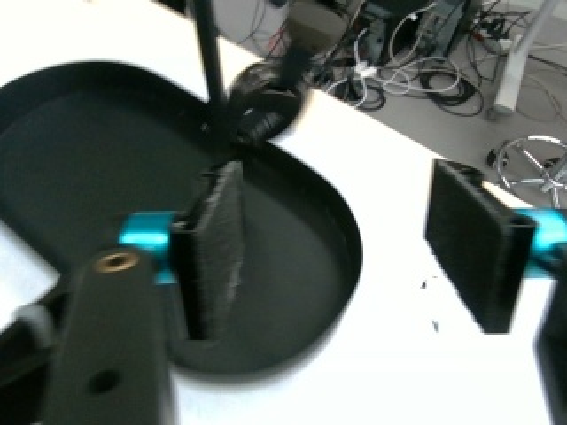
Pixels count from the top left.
The camera's distance to the surface at (419, 386) comes out to 214 millimeters.
Measured from the camera, the closer of the surface at (62, 137) and the surface at (275, 280) is the surface at (275, 280).
As far as I can tell, the surface at (192, 25) is 407 millimeters from the camera.
